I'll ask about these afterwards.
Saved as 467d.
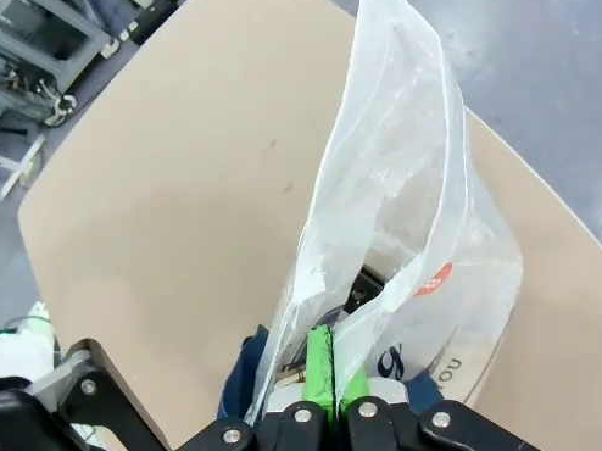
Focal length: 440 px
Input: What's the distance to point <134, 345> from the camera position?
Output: 0.513 m.
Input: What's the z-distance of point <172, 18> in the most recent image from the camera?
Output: 0.621 m.
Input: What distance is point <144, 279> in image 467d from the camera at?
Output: 0.528 m.
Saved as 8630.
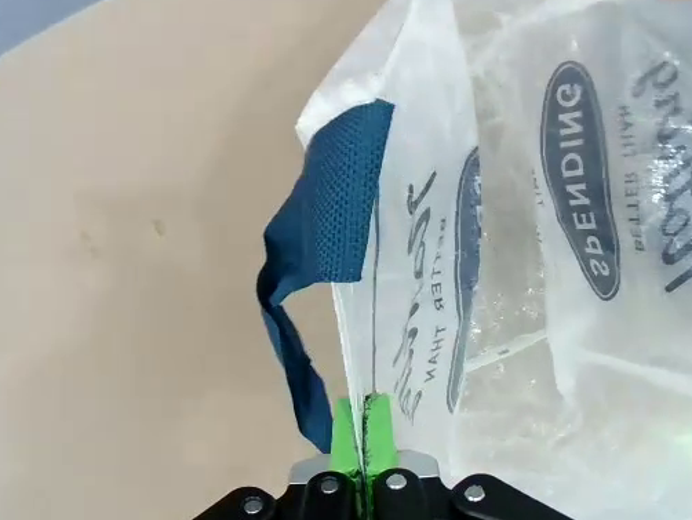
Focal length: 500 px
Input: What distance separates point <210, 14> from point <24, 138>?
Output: 0.176 m.
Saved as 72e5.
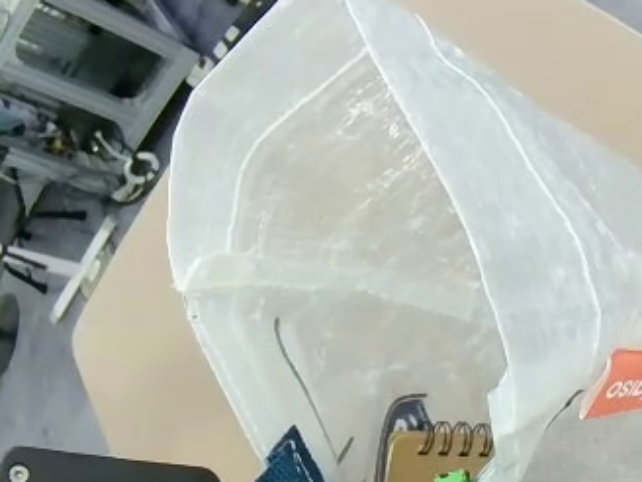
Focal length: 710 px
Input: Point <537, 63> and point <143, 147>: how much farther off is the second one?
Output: 2.027 m.
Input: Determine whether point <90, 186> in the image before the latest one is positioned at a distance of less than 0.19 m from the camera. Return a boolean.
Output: False
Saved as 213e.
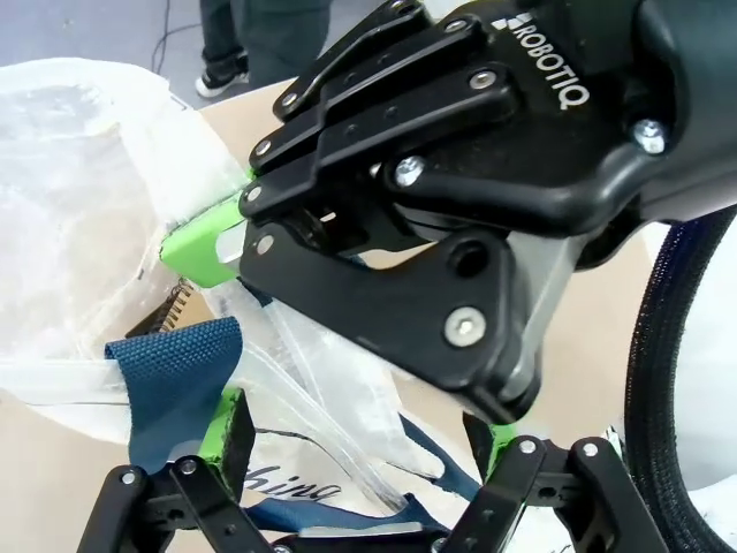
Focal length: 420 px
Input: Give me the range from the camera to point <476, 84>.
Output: 0.066 m.
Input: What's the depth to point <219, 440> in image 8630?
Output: 0.377 m.
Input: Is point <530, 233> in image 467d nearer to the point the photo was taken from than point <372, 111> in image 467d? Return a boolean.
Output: False
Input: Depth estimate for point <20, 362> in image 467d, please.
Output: 0.695 m.
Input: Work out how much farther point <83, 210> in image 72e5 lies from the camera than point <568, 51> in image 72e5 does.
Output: 2.302 m.
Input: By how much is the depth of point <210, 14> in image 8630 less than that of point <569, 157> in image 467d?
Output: 0.792 m.
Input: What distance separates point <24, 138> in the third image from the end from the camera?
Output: 0.331 m.
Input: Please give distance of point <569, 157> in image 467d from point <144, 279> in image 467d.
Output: 1.206 m.
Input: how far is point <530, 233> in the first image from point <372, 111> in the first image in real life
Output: 0.305 m.
